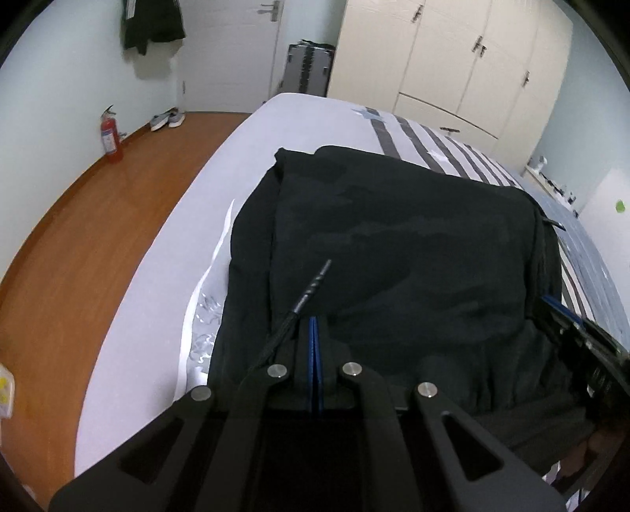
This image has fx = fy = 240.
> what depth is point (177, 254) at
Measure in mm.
214 mm
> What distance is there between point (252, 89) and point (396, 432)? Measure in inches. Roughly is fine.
82 in
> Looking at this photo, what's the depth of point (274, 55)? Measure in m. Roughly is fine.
1.33 m
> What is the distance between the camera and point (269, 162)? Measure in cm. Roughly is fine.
35 cm
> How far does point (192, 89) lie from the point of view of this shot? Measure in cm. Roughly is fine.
152 cm
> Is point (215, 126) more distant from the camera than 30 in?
yes
